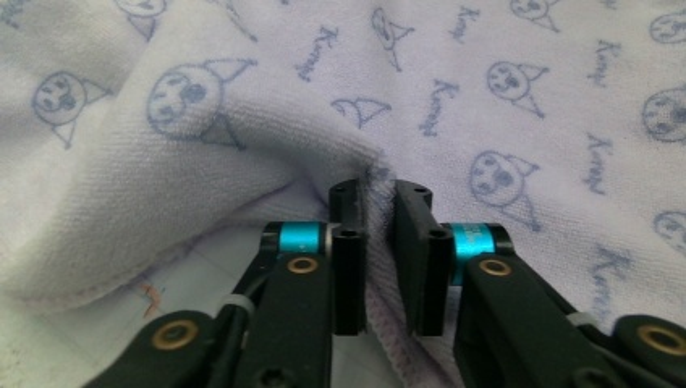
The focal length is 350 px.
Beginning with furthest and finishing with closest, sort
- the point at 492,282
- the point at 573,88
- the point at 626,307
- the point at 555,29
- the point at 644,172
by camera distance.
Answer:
the point at 555,29 > the point at 573,88 > the point at 644,172 > the point at 626,307 > the point at 492,282

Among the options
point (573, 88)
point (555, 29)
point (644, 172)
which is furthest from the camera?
point (555, 29)

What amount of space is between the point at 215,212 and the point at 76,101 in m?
0.07

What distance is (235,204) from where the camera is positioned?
0.320 feet

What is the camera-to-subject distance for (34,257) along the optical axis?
8.3 centimetres

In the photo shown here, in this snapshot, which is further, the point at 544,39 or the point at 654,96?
the point at 544,39

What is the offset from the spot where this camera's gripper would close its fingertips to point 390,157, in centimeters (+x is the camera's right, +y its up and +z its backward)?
(0.6, 1.9, -0.1)

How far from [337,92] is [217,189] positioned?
5.9cm

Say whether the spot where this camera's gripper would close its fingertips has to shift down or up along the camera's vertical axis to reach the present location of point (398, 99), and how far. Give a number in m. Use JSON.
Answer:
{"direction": "up", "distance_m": 0.043}

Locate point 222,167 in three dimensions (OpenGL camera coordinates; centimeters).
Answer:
(-3.2, 0.7, -9.3)

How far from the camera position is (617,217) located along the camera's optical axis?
3.98 inches

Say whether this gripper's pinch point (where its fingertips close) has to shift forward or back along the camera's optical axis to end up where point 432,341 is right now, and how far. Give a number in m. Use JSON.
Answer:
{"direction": "back", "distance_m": 0.030}

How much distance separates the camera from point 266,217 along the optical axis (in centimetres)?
10.2

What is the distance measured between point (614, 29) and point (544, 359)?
0.594ft

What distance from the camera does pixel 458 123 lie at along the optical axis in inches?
4.97

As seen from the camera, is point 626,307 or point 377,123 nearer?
point 626,307

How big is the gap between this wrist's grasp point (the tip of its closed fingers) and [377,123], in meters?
0.03

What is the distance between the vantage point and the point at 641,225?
10.1cm

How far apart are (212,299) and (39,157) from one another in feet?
0.24

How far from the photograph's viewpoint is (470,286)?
0.07 meters

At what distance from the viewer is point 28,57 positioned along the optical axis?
12.0 centimetres

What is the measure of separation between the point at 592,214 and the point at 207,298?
0.12m

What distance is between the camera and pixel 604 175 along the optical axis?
0.11 metres

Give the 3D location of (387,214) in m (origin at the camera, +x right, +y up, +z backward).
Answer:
(0.012, -0.006, -0.098)

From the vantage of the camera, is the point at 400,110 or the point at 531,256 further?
the point at 400,110

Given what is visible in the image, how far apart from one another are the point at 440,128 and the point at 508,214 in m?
0.04

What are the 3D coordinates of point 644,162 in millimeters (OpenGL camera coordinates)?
(100, 11, -116)
